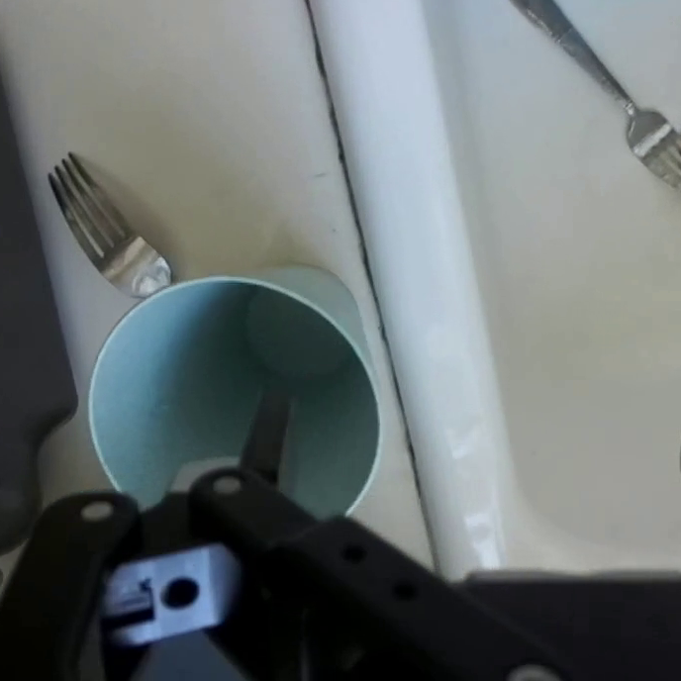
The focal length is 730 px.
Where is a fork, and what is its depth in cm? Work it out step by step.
Location: (134, 266)
Edge pixels: (84, 249), (122, 216)
Span in the image = √((122 − 84)² + (249 − 216)²) = 50 px
Physical span ≈ 2.3 cm
Distance = focal length × physical span / span in the image = 730 × 2.3 / 50 = 33.6 cm
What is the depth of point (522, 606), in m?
0.09
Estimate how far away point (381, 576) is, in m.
0.09
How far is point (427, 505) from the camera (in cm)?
34.7
